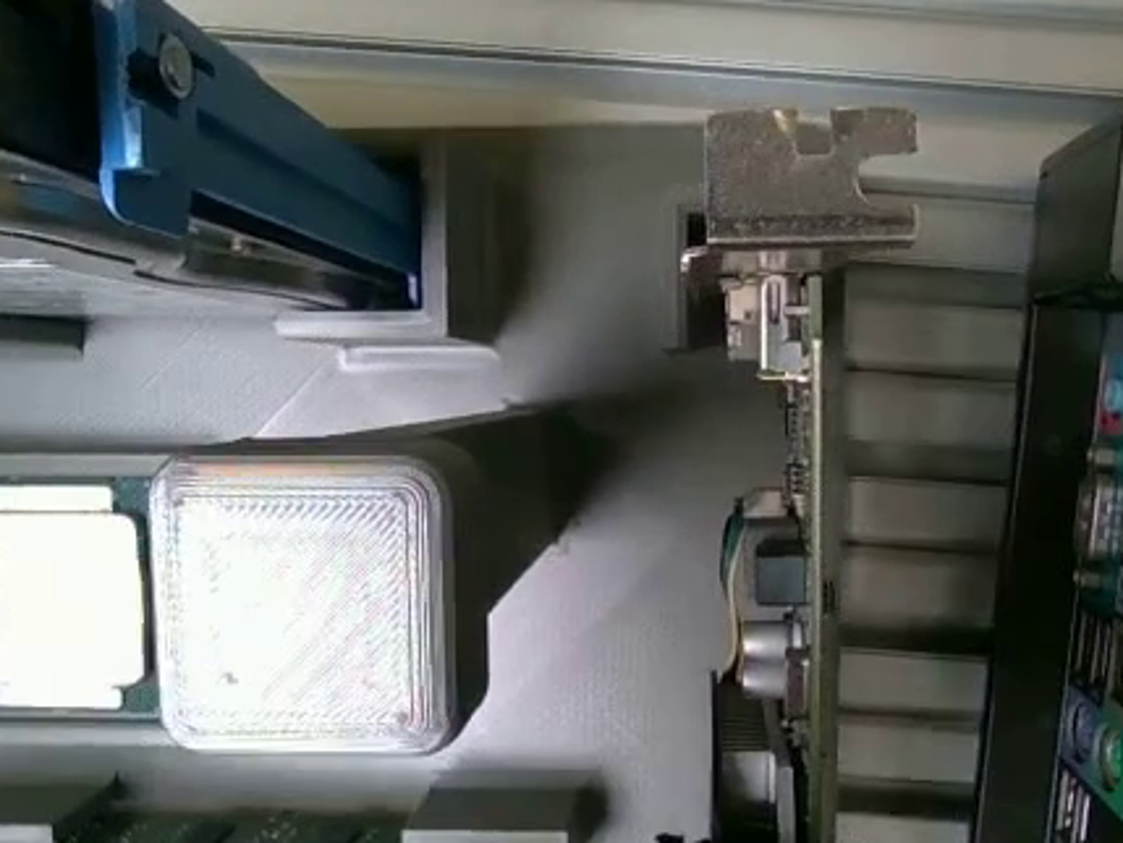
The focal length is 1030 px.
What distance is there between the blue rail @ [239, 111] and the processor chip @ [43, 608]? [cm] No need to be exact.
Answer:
Roughly 16 centimeters in a straight line.
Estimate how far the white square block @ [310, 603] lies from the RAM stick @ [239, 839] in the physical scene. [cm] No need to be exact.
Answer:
~17 centimeters
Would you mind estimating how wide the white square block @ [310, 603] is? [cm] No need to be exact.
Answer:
About 3 centimeters across.
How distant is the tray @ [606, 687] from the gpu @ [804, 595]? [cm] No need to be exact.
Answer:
approx 11 centimeters
